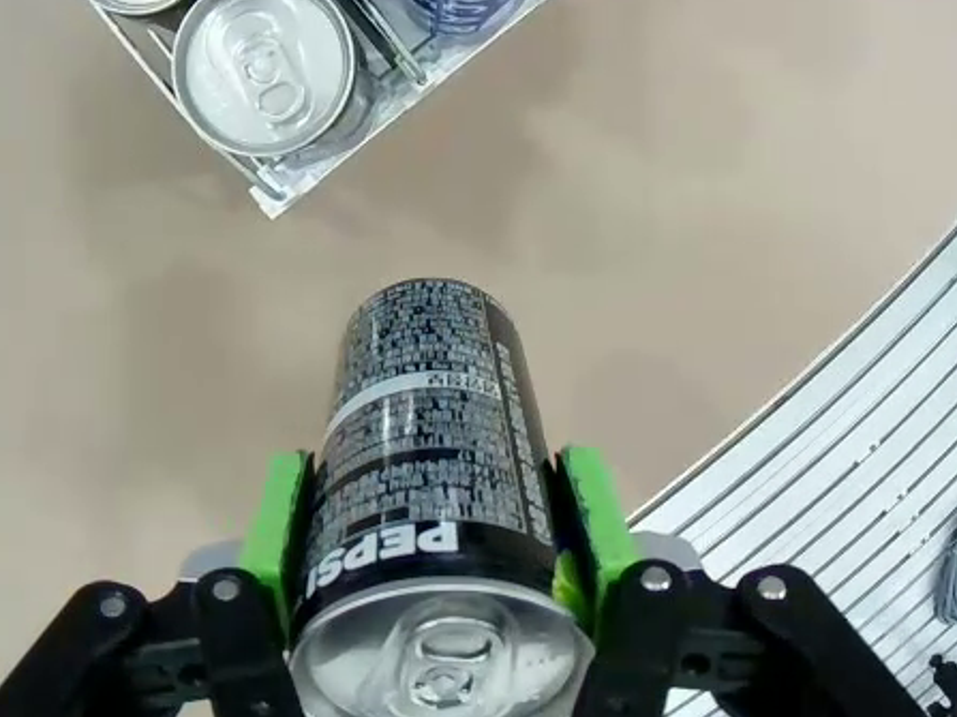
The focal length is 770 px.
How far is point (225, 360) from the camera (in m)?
0.345
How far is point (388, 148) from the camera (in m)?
0.334
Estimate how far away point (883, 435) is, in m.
0.504
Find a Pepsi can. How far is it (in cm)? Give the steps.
Location: (433, 467)
Edge pixels: (309, 514), (551, 514)
Size in the image = 551 − 309 = 242 px
Physical size ≈ 4.1 cm
Depth = focal length × physical size ÷ size in the image = 770 × 4.1 ÷ 242 = 13.0 cm
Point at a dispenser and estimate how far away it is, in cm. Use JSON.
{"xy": [270, 187], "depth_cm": 32.6}
